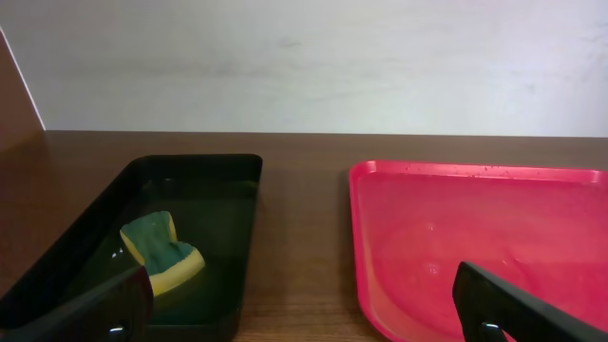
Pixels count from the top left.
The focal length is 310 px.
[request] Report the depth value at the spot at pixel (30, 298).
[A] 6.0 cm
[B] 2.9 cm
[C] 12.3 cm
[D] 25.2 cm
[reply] [D]
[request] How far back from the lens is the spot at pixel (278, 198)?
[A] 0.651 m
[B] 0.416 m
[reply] [B]
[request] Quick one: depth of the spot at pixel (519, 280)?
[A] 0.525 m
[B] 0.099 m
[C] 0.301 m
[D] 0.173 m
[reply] [C]
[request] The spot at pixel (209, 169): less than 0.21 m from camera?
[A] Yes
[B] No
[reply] [B]
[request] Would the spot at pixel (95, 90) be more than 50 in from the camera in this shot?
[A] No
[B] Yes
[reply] [A]
